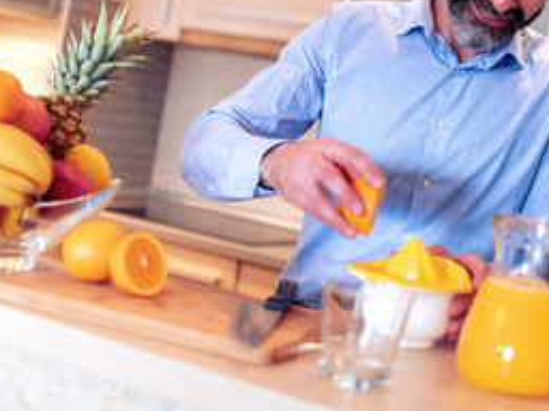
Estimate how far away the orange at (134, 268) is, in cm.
105.8
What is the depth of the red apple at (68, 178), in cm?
112.3
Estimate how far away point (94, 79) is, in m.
1.354
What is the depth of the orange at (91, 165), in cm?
120.4
